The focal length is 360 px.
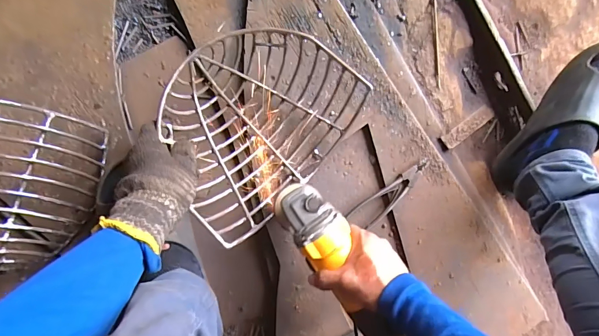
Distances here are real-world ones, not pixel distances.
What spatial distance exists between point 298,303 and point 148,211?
31.0 centimetres

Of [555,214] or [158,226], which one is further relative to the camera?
[555,214]

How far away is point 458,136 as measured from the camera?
0.604m

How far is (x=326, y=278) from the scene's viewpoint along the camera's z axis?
1.410ft

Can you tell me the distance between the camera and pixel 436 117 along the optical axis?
605 millimetres

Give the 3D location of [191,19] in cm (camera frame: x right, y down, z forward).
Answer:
(-15.8, -21.7, 52.8)

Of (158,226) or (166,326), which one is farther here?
(158,226)

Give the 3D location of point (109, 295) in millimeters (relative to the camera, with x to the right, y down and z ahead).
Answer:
(-162, 109, 309)

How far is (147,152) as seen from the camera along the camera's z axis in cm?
39.2

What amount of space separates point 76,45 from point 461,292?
69.5cm

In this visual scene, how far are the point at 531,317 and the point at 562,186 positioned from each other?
256 millimetres

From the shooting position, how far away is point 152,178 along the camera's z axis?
1.236 ft

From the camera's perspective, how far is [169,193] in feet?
1.250

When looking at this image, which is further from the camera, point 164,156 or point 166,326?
point 164,156

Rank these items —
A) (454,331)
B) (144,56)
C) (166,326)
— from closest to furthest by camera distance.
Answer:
(166,326) → (454,331) → (144,56)

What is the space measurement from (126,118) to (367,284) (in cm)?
40.4

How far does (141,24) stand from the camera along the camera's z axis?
1.744 ft

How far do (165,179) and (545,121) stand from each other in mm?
565

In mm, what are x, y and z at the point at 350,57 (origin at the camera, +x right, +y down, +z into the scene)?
(78, -170, 558)

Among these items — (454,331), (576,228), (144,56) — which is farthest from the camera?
(144,56)

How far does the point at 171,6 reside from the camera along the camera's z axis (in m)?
0.531

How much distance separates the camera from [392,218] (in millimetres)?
585

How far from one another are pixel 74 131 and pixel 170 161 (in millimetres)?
208
